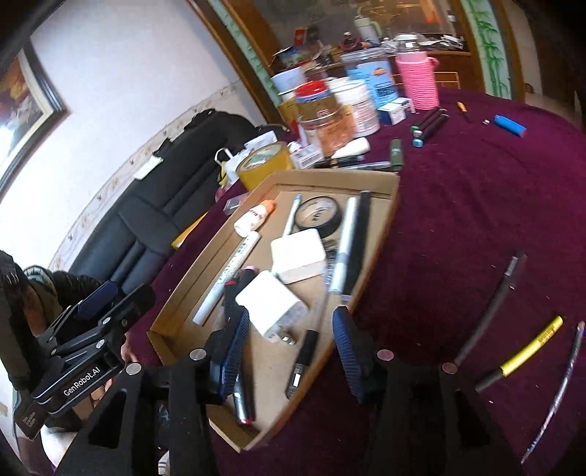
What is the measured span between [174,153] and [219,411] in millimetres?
1298

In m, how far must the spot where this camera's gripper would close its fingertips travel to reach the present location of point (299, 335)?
0.077

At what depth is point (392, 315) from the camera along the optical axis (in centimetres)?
17.0

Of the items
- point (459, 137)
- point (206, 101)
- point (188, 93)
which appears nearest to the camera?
point (459, 137)

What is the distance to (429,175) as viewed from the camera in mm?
246

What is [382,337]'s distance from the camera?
16.3 centimetres

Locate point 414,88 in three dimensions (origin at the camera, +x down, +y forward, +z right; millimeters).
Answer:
(-351, 327, 267)

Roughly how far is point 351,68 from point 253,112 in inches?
61.71

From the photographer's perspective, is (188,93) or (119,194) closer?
(119,194)

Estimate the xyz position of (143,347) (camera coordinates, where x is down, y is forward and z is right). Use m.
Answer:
(0.151, 0.279, -0.231)

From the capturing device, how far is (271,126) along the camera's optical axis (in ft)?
4.355

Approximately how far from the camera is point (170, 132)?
119.1 centimetres

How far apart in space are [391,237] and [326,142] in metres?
0.213

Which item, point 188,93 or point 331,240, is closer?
point 331,240

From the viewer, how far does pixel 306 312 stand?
203mm

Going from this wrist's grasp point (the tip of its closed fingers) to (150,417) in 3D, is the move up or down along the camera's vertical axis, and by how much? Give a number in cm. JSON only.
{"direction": "down", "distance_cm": 2.0}

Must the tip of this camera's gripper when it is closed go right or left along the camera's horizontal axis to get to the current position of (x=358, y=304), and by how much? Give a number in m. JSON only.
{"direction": "right", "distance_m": 0.060}

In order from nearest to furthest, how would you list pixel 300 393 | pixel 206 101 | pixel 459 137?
pixel 300 393 → pixel 459 137 → pixel 206 101

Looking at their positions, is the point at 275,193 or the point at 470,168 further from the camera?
the point at 275,193

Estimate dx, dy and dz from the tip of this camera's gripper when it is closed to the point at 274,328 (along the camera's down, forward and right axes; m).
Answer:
(0.029, 0.056, -0.014)

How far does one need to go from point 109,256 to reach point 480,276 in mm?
1306

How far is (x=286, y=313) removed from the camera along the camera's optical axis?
186mm

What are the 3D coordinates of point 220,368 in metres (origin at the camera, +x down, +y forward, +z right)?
(0.043, 0.072, -0.025)

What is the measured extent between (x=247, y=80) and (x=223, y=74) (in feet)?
0.949

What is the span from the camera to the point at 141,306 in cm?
13.4

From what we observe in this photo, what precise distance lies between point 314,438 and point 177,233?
1131mm

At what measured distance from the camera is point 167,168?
1053 mm
